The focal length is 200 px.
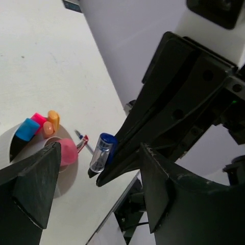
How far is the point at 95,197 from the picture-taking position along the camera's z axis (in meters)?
0.551

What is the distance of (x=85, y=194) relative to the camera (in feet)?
1.712

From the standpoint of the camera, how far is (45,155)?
0.110 meters

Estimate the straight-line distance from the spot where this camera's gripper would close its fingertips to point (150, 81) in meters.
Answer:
0.064

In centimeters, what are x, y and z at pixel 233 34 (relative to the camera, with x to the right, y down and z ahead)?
(7.7, -6.1, 14.5)

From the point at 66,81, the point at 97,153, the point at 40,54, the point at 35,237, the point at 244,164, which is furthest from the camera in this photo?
the point at 66,81

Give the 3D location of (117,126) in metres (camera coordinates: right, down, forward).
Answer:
(-0.020, 0.015, 0.763)

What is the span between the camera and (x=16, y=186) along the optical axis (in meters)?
0.074

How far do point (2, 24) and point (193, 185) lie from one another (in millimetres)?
550

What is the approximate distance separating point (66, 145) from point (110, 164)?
175 mm

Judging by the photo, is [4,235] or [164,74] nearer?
[4,235]

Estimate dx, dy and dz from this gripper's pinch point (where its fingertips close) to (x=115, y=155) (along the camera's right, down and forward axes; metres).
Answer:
(0.012, 0.008, 0.006)

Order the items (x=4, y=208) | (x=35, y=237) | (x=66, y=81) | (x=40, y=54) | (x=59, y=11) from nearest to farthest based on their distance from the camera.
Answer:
(x=4, y=208)
(x=35, y=237)
(x=40, y=54)
(x=66, y=81)
(x=59, y=11)

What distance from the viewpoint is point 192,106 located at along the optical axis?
0.148 meters

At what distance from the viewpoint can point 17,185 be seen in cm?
7.5

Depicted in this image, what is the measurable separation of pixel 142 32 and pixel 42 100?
1.641 ft

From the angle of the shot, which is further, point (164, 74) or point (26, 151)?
point (26, 151)

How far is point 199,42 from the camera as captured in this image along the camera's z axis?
15.4 centimetres

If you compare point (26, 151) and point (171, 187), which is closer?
point (171, 187)

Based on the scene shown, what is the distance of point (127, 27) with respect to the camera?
799 mm

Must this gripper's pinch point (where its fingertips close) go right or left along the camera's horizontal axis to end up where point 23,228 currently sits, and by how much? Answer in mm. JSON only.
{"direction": "left", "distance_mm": 25}

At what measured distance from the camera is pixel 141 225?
705 millimetres

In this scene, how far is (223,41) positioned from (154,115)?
0.071 meters

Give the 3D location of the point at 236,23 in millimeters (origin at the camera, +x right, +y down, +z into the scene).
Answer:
(76, -67, 140)

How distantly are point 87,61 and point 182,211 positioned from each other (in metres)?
0.706

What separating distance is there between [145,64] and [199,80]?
70.4cm

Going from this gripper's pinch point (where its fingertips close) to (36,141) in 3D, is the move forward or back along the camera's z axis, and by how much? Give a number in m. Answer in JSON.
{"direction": "forward", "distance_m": 0.192}
